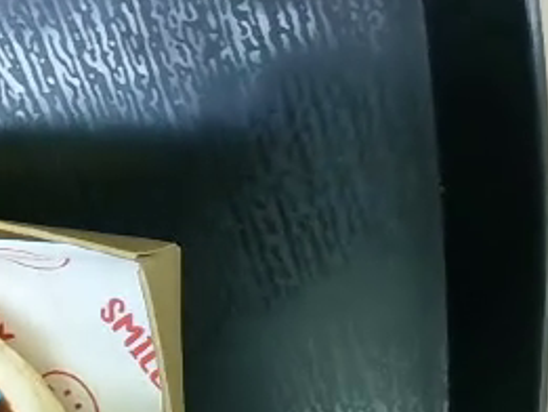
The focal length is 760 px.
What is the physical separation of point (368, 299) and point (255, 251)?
3.2cm

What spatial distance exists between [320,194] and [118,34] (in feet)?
0.20

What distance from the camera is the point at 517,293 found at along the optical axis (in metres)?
0.17

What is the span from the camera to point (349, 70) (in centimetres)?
17.8

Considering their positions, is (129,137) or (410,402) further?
(410,402)

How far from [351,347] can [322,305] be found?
0.049 feet

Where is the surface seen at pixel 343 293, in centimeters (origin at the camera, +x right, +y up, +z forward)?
(1.8, -2.2, 19.3)

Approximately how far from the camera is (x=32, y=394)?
13.8 cm

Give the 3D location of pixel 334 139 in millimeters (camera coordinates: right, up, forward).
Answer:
(15, 16, 182)

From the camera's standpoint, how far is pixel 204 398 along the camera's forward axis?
198 millimetres

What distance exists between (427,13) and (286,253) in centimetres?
6.8

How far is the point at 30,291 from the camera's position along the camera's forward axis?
14.0 centimetres

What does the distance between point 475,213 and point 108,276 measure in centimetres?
9.1

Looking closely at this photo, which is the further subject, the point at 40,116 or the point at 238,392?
the point at 238,392

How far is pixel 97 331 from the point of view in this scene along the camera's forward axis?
14.1 centimetres

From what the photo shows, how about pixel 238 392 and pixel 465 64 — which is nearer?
pixel 465 64

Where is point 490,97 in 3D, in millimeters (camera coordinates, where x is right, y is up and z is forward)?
(49, 25, 167)

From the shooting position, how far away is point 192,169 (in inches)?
7.15

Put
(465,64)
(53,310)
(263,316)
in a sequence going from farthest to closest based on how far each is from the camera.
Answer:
1. (263,316)
2. (465,64)
3. (53,310)

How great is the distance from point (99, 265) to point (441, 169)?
9.0 cm

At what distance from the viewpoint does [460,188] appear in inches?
7.18

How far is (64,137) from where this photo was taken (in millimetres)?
178

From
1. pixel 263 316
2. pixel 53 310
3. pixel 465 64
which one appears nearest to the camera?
pixel 53 310
